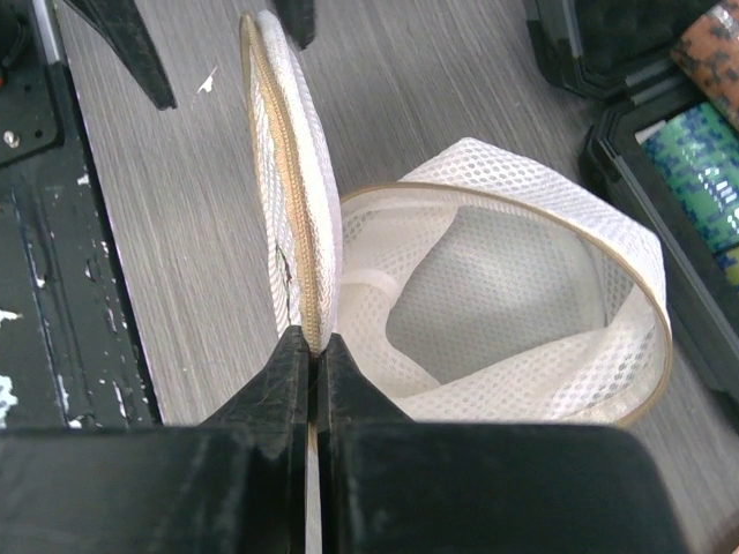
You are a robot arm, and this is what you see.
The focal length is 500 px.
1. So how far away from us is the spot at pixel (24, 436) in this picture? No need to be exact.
about 0.03 m
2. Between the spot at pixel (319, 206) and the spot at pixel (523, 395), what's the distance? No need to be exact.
about 0.16 m
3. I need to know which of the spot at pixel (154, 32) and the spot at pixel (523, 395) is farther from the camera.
the spot at pixel (154, 32)
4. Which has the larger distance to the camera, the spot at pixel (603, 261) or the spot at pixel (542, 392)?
the spot at pixel (603, 261)
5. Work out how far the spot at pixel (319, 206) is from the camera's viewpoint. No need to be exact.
about 0.12 m
